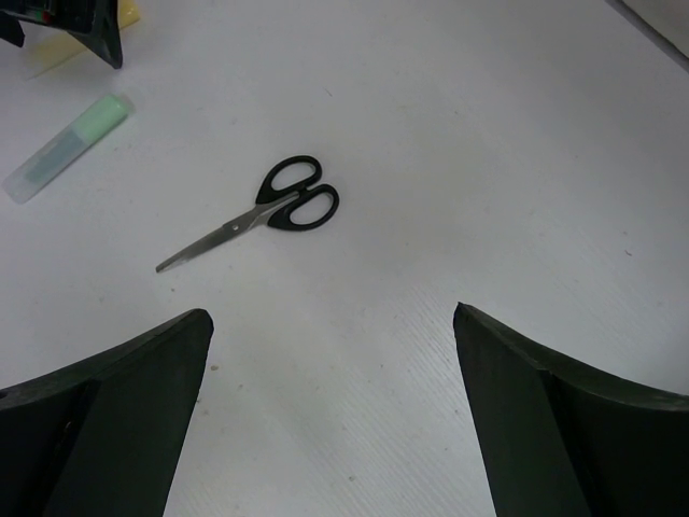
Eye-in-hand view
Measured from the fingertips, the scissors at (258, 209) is 21.9cm away.
